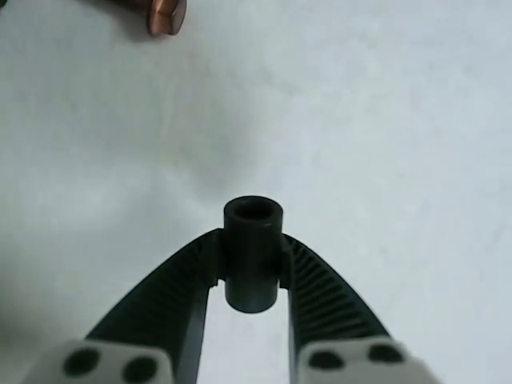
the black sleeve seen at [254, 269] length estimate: 4.1 cm
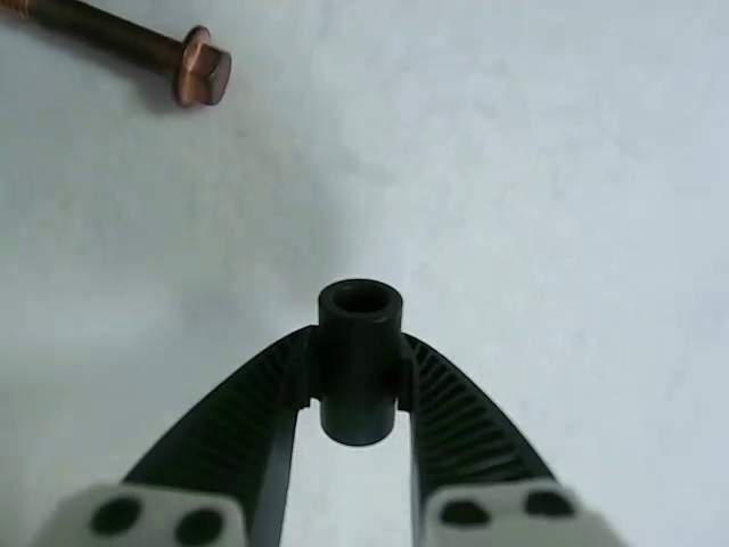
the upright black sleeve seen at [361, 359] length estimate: 4.1 cm
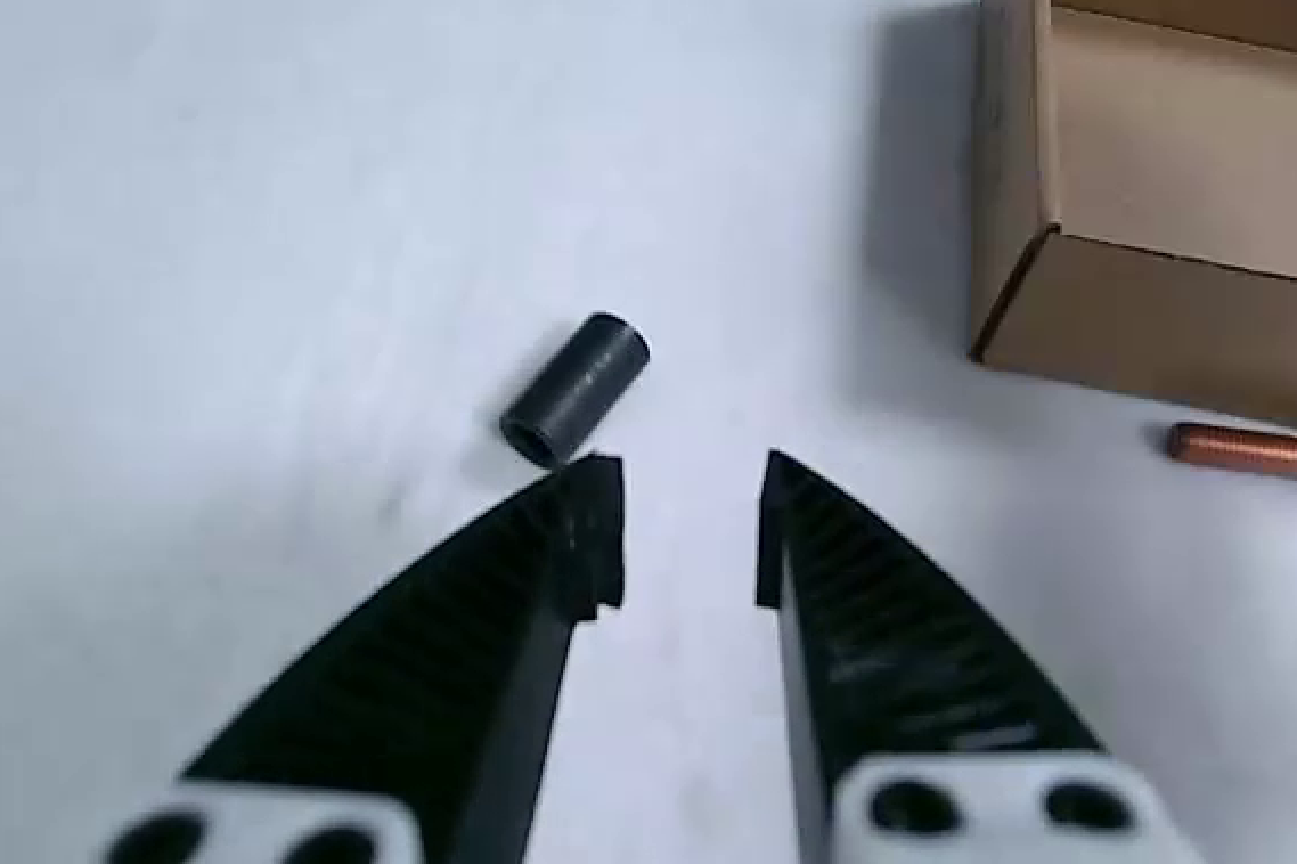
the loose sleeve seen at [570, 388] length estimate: 3.8 cm
